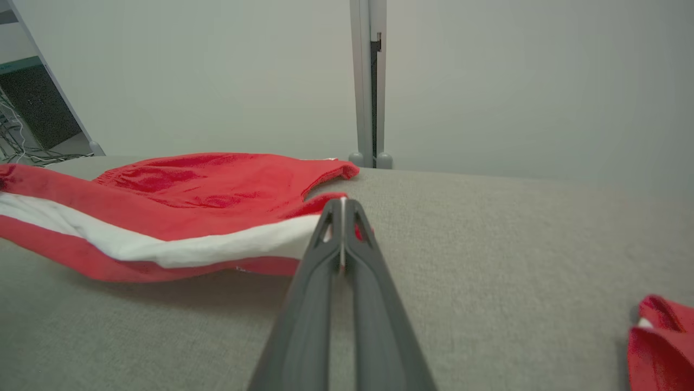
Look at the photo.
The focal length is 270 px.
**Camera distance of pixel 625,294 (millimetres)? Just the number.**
185

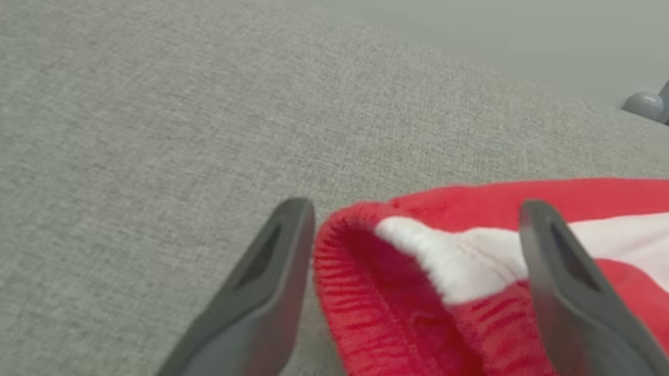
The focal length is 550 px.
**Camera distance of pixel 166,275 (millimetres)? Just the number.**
150

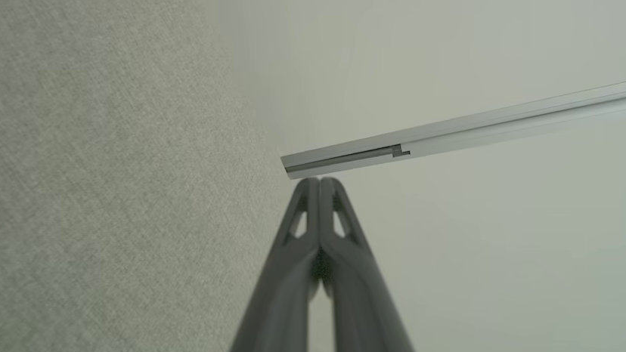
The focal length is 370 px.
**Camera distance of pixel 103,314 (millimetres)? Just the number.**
175

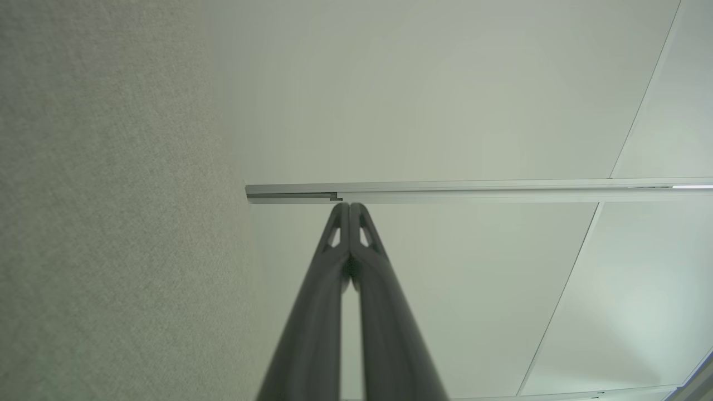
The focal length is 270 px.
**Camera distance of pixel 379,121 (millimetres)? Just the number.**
665

